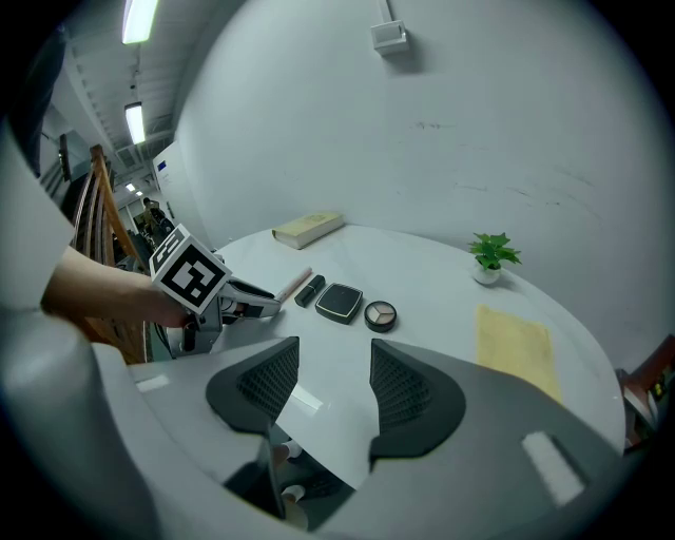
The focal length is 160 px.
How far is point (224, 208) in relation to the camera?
1282 millimetres

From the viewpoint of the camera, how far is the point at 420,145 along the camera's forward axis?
0.336m

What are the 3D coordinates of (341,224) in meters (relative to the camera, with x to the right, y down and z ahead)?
(0.011, -0.158, 0.588)

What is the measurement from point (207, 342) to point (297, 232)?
0.362 meters

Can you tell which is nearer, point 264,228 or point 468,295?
point 468,295

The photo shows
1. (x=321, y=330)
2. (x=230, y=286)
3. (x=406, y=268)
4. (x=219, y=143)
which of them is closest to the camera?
(x=230, y=286)

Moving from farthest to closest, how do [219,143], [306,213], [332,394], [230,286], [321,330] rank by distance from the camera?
[219,143]
[306,213]
[321,330]
[230,286]
[332,394]

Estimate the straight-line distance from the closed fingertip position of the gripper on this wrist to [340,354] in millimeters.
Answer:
119

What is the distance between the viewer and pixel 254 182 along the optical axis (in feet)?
2.684

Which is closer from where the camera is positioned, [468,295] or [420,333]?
[420,333]

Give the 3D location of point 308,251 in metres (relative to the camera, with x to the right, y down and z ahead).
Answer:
(-0.087, -0.042, 0.460)

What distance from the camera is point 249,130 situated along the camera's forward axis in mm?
624

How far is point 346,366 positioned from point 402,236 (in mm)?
411

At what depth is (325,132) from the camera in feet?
1.484

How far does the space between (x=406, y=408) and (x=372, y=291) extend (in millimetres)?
242

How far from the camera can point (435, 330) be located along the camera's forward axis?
21.1cm

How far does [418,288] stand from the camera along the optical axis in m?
0.289

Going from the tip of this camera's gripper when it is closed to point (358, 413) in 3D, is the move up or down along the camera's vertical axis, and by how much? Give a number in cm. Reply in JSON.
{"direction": "down", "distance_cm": 11.2}

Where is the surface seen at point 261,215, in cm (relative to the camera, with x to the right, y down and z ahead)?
(-49.7, -32.4, 94.4)

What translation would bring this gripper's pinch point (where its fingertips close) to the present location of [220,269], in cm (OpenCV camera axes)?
(-12.7, -4.9, 5.2)

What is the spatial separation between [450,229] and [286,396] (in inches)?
20.45

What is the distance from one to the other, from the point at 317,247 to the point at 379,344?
0.406 meters

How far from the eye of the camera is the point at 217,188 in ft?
3.867

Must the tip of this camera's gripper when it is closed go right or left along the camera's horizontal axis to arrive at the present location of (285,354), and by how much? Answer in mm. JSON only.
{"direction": "left", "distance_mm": 22}

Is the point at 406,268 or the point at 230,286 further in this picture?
the point at 406,268

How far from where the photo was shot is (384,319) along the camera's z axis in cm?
22.5

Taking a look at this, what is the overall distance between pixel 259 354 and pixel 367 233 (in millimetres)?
496
